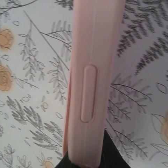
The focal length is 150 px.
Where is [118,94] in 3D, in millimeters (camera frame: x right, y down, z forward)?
(26, 8, 115)

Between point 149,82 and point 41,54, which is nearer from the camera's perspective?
point 149,82

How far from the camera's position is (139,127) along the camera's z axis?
0.114 metres

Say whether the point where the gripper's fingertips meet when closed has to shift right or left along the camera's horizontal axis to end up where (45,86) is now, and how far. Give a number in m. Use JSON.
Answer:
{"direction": "left", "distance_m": 0.041}

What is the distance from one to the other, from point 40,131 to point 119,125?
0.081 m

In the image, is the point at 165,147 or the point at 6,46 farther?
the point at 6,46

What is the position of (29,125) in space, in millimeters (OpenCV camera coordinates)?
(-56, 43, 157)

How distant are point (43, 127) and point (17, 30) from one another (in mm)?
95

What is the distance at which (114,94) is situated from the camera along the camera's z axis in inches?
4.57

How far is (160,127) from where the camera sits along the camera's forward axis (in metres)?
0.107

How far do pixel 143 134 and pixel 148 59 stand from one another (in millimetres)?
57

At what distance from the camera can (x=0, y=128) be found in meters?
0.175

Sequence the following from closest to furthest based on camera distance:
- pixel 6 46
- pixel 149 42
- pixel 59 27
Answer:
pixel 149 42
pixel 59 27
pixel 6 46

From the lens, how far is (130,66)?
108 mm

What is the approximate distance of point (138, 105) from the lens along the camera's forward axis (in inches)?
4.35

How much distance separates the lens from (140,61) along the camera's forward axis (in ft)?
0.341

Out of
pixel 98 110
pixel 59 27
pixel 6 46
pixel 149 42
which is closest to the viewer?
pixel 98 110

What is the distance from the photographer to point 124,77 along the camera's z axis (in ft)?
0.364

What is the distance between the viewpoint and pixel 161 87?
4.02 inches

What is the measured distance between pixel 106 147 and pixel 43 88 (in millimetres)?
90

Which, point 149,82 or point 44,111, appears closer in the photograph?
point 149,82

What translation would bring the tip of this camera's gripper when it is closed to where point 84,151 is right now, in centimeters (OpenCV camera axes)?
(-0.5, -0.9, -3.9)

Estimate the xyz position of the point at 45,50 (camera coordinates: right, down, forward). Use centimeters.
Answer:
(-3.3, -2.9, 13.1)

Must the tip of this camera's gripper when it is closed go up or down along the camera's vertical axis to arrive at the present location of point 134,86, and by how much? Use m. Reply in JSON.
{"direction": "up", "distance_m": 0.033}

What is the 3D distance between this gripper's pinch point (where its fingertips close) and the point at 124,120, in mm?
35

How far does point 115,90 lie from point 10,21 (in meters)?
0.112

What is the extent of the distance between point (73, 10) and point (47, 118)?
0.323 ft
